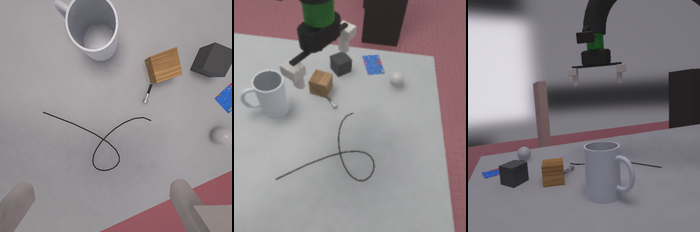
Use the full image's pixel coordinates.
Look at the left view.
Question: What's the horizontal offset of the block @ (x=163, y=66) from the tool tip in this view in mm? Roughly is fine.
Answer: Should be 100 millimeters to the right.

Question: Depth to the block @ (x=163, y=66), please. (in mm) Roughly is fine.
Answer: Roughly 252 millimeters from the viewpoint.

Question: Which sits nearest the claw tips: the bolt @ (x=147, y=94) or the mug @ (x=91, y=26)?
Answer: The bolt is closer.

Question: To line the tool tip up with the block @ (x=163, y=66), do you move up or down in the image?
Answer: Up, as the camera sees it.

